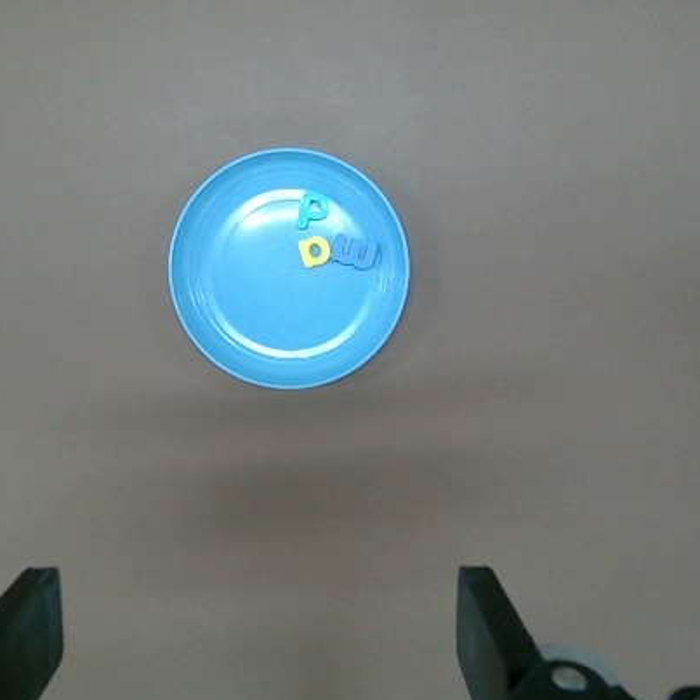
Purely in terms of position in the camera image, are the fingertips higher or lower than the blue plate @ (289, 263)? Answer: Lower.
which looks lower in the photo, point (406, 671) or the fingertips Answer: Point (406, 671).
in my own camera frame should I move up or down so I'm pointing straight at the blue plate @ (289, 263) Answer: Up.
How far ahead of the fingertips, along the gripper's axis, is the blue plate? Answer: Approx. 413 mm.
